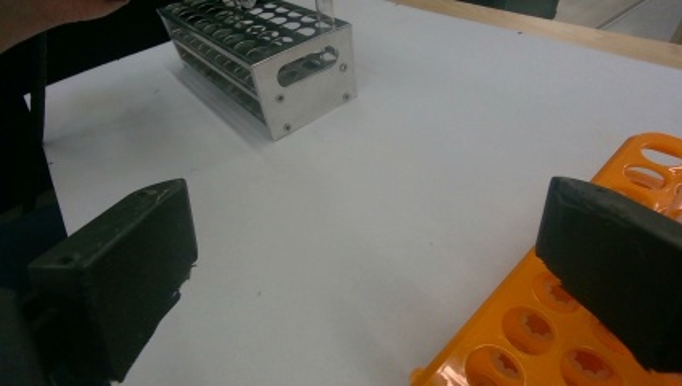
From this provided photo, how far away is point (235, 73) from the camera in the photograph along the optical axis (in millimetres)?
315

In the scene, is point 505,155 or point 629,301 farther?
point 505,155

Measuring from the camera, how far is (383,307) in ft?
0.644

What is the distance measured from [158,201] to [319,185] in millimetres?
200

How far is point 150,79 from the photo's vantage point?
1.457 feet

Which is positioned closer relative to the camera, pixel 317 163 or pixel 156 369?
pixel 156 369

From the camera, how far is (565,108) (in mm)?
300

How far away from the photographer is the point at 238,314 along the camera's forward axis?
20.4 cm

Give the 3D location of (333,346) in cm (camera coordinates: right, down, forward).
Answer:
(-0.3, 8.1, 18.4)

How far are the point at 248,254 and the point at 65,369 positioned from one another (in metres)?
0.176

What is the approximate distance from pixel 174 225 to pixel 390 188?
0.650 feet

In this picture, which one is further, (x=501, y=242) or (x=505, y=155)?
(x=505, y=155)

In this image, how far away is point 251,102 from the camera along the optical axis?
1.064 feet

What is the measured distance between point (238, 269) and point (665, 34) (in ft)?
7.702

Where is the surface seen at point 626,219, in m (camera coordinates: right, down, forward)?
(0.053, 0.005, 0.064)

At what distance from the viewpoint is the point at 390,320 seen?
0.190 m

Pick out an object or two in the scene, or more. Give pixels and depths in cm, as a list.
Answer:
- orange rack [515,338]: 13.2 cm
- metal rack [266,60]: 27.5 cm

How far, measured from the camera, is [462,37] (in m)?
0.421
